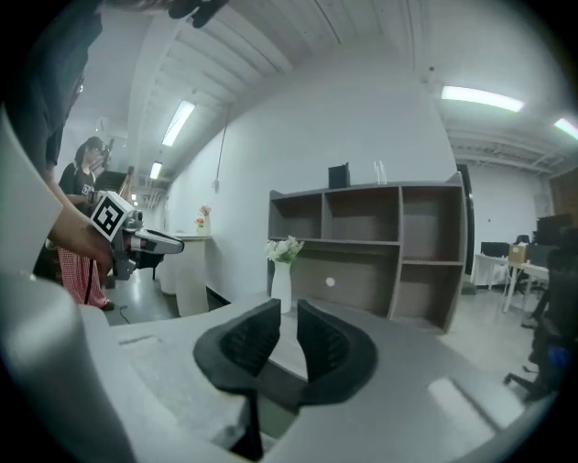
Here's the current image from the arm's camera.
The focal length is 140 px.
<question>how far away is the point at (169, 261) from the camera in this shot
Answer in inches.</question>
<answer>52.3</answer>
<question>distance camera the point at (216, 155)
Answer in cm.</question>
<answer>158.4</answer>
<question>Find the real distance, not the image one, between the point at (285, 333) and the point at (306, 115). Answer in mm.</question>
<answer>1289</answer>
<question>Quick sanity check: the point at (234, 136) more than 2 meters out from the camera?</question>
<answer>no</answer>
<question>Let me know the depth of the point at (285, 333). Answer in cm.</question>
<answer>44.5</answer>
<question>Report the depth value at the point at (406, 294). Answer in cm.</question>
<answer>48.2</answer>
